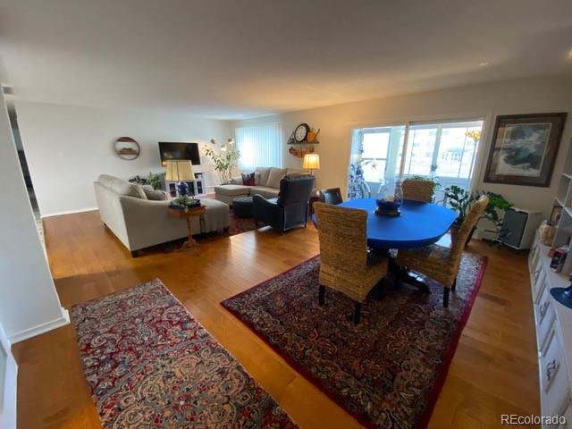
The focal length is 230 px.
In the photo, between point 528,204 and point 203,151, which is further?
point 203,151

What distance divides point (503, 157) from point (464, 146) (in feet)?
3.48

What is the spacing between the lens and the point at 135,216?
307 cm

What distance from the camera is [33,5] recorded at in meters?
1.55

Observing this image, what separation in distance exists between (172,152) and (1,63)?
161 inches

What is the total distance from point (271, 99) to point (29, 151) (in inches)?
202

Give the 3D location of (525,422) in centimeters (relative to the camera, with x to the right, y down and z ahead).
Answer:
(129, 112, 125)

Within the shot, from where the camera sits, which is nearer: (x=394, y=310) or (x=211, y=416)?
(x=211, y=416)

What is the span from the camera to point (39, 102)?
4.71m

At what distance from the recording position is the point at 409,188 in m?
3.20

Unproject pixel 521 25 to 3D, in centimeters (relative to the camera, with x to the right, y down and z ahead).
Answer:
(180, -144, 177)

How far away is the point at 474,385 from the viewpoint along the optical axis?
1437 mm

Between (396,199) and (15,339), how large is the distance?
338 centimetres

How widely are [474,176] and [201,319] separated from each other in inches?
169

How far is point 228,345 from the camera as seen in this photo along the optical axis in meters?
1.74

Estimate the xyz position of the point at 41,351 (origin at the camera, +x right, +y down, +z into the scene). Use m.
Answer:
(-1.77, 0.99, 1.68)

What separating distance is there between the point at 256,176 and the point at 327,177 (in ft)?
6.45

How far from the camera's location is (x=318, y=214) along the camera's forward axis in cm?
172

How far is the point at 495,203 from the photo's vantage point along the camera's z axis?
3318 millimetres

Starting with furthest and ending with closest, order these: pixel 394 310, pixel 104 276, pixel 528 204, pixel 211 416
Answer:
pixel 528 204 → pixel 104 276 → pixel 394 310 → pixel 211 416

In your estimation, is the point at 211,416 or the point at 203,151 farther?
the point at 203,151

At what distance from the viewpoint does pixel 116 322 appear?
1.96 m

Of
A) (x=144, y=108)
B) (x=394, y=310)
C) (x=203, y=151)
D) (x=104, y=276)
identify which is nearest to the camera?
(x=394, y=310)
